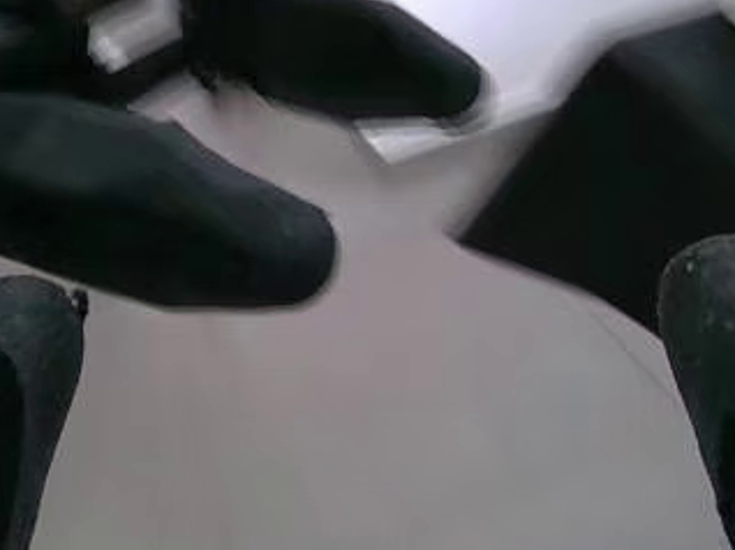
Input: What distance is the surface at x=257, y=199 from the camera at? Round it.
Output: approximately 13cm
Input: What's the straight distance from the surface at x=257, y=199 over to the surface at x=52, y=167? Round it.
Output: approximately 3cm
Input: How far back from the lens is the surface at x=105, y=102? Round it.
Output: approximately 19cm
